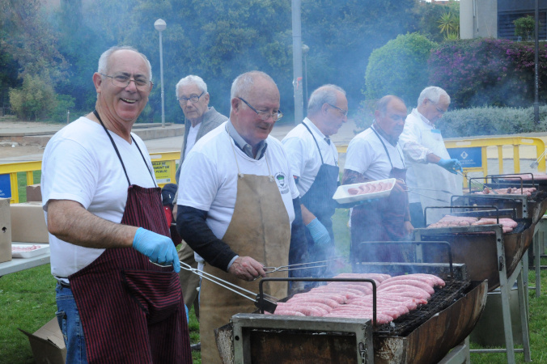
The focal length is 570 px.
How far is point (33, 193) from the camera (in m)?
5.215
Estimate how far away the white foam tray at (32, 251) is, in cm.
407.4
